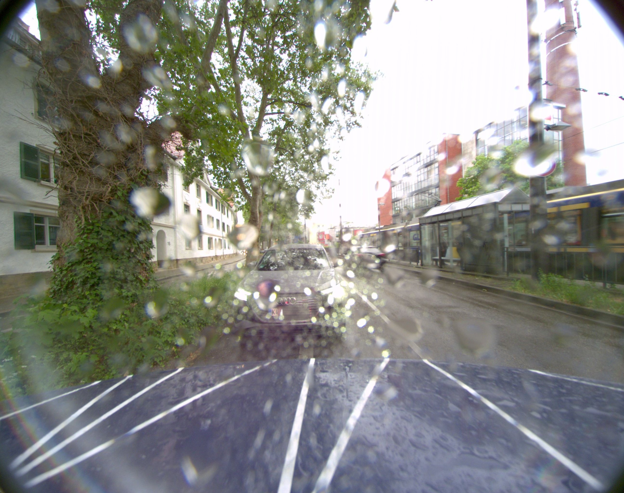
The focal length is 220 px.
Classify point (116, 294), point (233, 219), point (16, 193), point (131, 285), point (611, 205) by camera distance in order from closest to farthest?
point (116, 294)
point (131, 285)
point (611, 205)
point (16, 193)
point (233, 219)

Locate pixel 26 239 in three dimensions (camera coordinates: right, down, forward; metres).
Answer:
(-11.94, -0.41, 9.12)

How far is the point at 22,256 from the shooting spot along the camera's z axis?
9.04m

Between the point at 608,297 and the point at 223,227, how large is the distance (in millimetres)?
38176

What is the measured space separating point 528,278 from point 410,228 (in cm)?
1062

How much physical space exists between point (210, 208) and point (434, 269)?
28.0 meters

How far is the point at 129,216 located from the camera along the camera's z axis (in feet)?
10.5

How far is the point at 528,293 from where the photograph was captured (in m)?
5.92

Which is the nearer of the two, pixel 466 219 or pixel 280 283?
pixel 280 283

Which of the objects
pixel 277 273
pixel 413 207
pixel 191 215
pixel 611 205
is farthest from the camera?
pixel 413 207

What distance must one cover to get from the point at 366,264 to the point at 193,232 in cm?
2044

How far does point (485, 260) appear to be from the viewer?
811 centimetres

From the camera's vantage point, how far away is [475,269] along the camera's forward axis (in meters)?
8.47

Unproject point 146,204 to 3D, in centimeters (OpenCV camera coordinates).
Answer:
(-276, -74, 364)

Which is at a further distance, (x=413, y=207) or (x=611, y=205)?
(x=413, y=207)

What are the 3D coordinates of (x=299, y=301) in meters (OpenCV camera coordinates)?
(-0.19, 0.75, 3.12)

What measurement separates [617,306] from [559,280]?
1672 millimetres

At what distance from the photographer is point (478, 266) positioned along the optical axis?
27.7 feet

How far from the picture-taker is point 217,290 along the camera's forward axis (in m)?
6.35

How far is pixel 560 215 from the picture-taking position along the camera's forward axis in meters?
7.95

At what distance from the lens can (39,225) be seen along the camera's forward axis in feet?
33.3

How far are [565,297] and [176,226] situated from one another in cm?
2375

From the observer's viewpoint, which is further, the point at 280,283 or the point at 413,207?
the point at 413,207
